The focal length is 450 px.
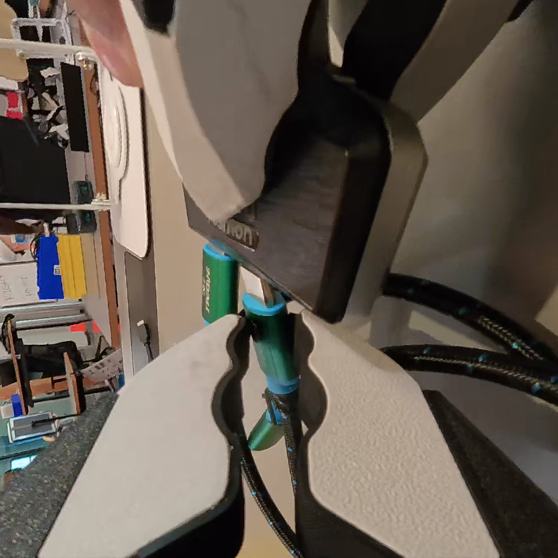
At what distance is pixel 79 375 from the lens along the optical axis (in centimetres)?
408.8

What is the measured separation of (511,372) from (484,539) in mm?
48

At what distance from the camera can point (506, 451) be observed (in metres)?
0.12

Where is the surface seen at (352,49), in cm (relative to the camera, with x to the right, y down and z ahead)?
(1.4, -4.4, 9.9)

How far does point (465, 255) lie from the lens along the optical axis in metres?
0.13

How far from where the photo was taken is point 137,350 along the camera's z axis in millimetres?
519

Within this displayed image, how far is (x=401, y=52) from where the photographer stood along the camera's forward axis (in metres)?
0.09

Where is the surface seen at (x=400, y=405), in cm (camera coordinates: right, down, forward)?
(2.5, 2.7, 8.8)

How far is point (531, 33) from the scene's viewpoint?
0.12m

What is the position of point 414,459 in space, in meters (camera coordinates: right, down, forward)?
(0.024, 0.033, 0.074)

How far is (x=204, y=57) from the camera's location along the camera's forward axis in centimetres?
6.9

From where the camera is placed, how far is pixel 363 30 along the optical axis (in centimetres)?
9.6

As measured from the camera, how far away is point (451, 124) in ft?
0.44
